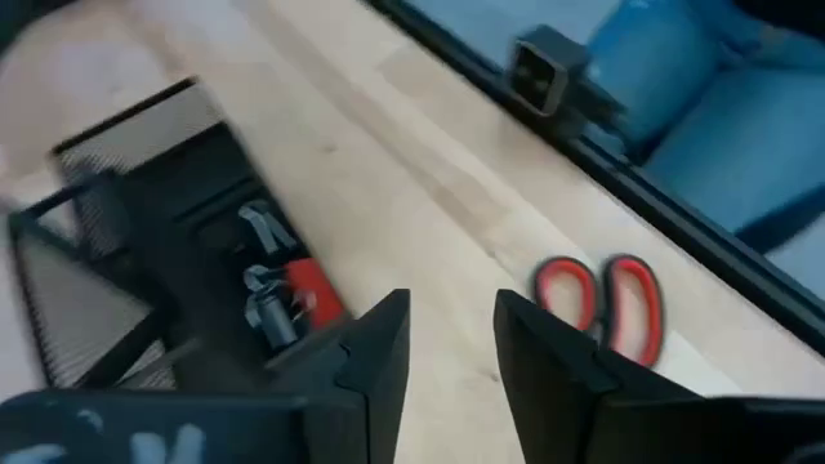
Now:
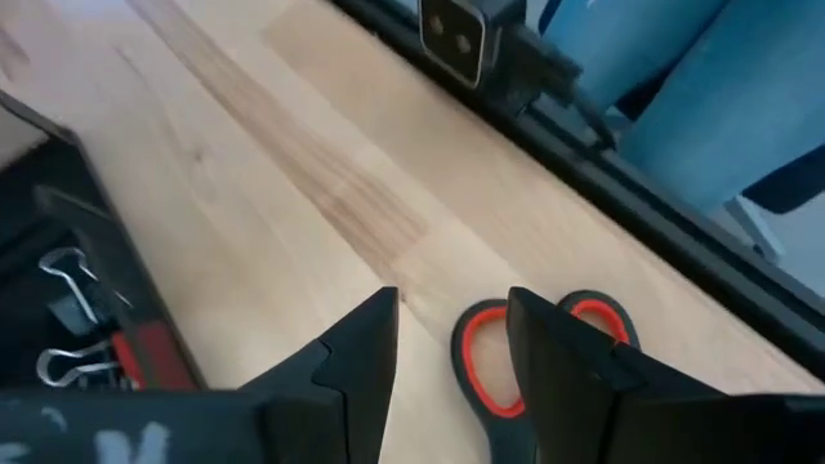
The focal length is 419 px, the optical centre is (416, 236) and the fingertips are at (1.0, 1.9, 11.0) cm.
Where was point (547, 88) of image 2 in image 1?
[597, 119]
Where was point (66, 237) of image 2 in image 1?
[258, 192]
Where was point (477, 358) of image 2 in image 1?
[547, 297]
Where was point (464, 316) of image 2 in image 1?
[536, 268]
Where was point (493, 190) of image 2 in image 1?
[554, 188]
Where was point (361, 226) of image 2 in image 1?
[460, 206]
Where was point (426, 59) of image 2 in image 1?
[505, 95]
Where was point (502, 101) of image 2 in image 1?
[560, 127]
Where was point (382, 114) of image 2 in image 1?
[472, 131]
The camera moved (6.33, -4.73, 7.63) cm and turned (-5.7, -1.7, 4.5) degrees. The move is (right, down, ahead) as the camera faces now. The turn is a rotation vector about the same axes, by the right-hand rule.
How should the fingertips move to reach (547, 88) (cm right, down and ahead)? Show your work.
Match in image 1: (597, 119)
Lens distortion: small
Without the rotation = (597, 119) rotated by (5.7, 1.7, -4.5) degrees = (607, 55)
Parallax in x = 607 - 547 = 60 px
Pixels from centre = 607 - 416 = 191 px
Depth = (focal length * move right - pixels from centre * move ahead) / parallax = (419 * 6.33 - 191 * 7.63) / 60 = (2652.27 - 1457.33) / 60 = 1194.94 / 60 = 19.9 cm
Right of the camera = (x - centre x) * depth / focal length = (547 - 416) * 19.9 / 419 = 6.2 cm
Down from the camera = (y - centre y) * depth / focal length = (88 - 236) * 19.9 / 419 = -7.0 cm
From the fingertips = (right, down, depth) - fingertips = (6.2, -7.0, 19.9) - (1.0, 1.9, 11.0) = (5.2, -8.9, 8.9) cm
Is that point where the fingertips would close? no
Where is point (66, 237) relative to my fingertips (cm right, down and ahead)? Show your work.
Match in image 1: (258, 192)
Lens distortion: small
Without the rotation = (258, 192) rotated by (5.7, 1.7, -4.5) degrees = (265, 162)
Parallax in x = 265 - 66 = 199 px
Pixels from centre = 265 - 416 = -151 px
Depth = (focal length * move right - pixels from centre * move ahead) / parallax = (419 * 6.33 - (-151) * 7.63) / 199 = (2652.27 - (-1152.13)) / 199 = 3804.4 / 199 = 19.1 cm
Right of the camera ≈ -16.2 cm
Down from the camera ≈ 0.1 cm
From the fingertips = (right, down, depth) - fingertips = (-16.2, 0.1, 19.1) - (1.0, 1.9, 11.0) = (-17.2, -1.8, 8.1) cm
Is that point where the fingertips would close? no
